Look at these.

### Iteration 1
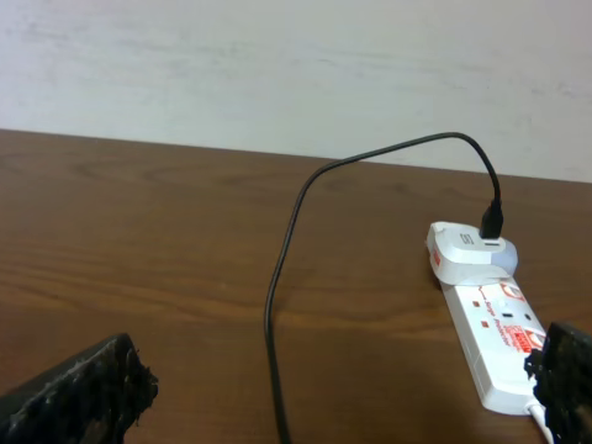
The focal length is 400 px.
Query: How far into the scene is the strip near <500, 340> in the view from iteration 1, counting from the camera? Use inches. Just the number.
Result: 11.1

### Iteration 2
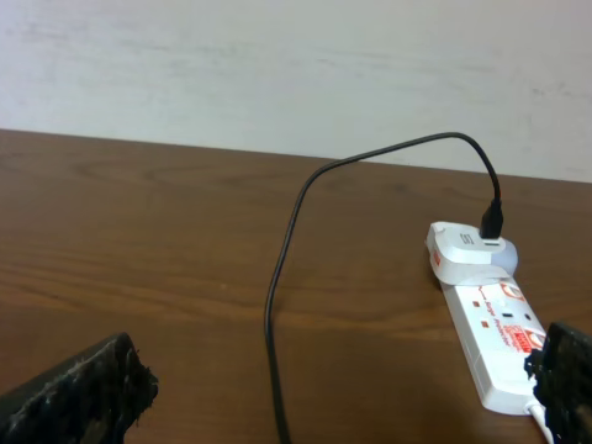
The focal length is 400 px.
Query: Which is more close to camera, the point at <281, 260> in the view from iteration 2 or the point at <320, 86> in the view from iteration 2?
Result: point at <281, 260> in the view from iteration 2

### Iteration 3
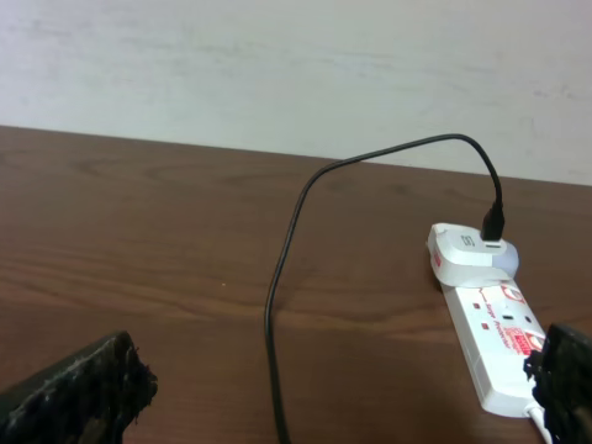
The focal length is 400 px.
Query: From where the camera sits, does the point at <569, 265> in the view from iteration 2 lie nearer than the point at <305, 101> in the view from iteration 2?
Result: Yes
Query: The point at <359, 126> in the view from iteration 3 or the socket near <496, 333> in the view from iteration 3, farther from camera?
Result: point at <359, 126> in the view from iteration 3
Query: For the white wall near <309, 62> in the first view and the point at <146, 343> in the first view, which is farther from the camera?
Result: white wall near <309, 62> in the first view
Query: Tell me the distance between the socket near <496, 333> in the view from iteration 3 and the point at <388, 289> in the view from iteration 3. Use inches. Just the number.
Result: 4.0
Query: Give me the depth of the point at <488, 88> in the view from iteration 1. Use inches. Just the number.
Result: 21.2
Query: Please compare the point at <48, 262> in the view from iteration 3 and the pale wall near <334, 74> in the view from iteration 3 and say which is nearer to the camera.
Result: point at <48, 262> in the view from iteration 3
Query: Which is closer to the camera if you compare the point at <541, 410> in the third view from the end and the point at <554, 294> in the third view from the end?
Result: point at <541, 410> in the third view from the end
